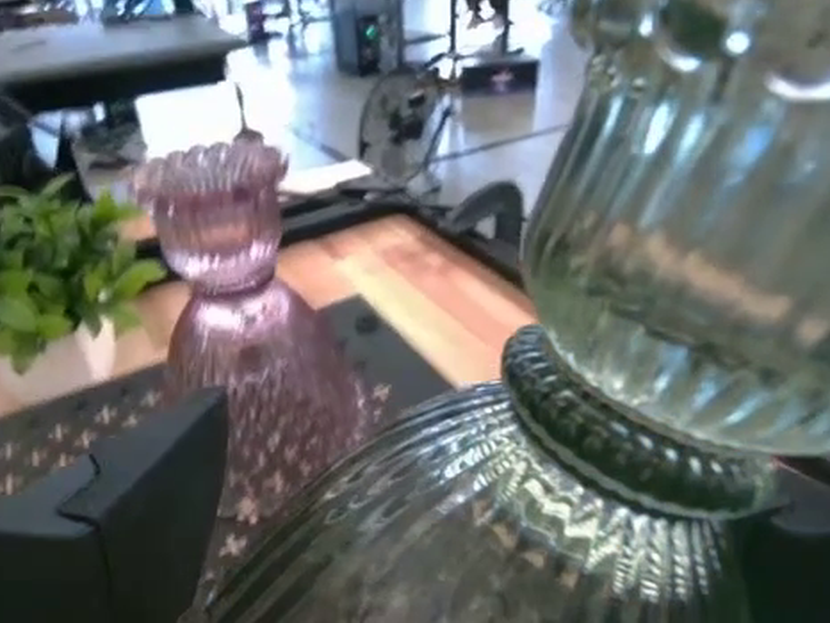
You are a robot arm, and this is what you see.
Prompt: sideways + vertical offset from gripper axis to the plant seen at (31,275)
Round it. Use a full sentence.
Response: It's 19 centimeters left and 5 centimeters down in the gripper's frame.

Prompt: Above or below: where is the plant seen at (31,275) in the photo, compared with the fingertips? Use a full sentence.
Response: In the photo, the plant seen at (31,275) is above the fingertips.

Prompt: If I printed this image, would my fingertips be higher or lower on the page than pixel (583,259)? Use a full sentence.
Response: The fingertips are lower in the image.

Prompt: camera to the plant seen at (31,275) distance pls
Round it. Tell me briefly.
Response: I'd say 34 centimeters.

